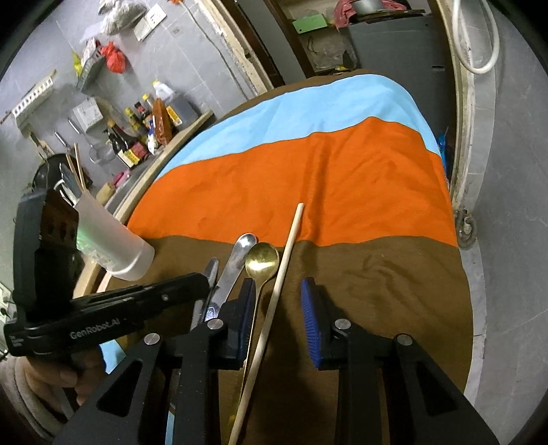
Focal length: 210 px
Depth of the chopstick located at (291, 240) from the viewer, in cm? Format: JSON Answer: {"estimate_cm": 15.4}
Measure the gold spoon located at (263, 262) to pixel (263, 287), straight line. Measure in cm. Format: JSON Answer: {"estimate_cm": 1.8}
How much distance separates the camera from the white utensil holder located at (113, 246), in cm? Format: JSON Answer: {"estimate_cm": 20.4}
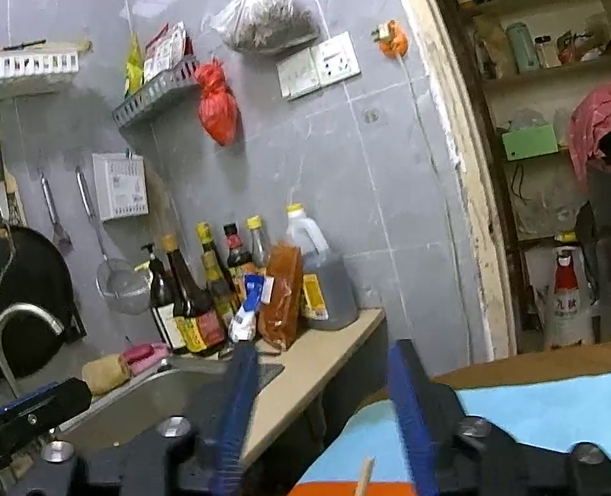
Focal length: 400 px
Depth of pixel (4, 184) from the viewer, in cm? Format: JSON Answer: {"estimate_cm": 66.8}
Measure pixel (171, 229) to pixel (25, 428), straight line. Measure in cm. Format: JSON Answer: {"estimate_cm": 93.7}
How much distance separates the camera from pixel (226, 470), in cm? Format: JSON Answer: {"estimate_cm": 7.5}
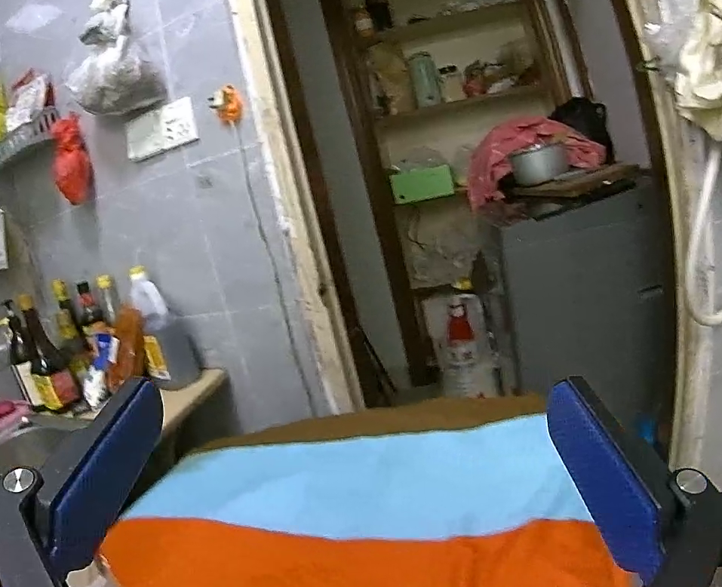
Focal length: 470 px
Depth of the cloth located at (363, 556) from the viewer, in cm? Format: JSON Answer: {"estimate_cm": 38.1}
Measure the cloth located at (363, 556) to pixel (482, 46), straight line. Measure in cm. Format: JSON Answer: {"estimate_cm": 205.1}
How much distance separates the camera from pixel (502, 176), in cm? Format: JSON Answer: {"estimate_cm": 164.2}
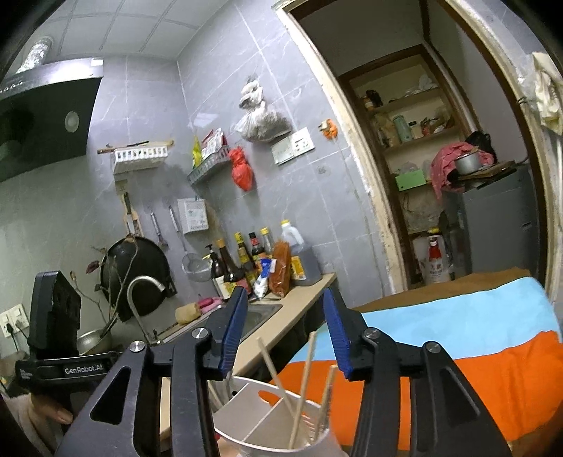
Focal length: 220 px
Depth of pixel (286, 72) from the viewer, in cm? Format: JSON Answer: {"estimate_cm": 67.1}
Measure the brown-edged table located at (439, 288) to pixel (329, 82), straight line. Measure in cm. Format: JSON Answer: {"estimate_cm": 72.4}
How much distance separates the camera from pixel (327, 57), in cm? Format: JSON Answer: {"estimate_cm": 154.2}
